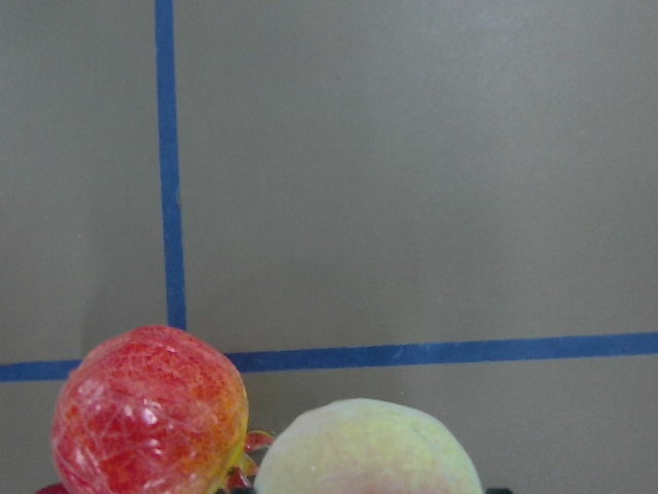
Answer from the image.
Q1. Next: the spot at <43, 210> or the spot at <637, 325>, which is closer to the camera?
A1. The spot at <637, 325> is nearer the lens.

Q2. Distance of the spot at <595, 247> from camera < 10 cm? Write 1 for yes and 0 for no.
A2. 0

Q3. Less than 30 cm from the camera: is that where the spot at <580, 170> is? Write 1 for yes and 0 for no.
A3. 1

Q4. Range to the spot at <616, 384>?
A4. The camera is 21.7 cm from the spot at <616, 384>.

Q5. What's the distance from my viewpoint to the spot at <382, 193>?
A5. Estimated at 23.5 cm.

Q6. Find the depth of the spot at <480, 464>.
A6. Looks like 22.1 cm.

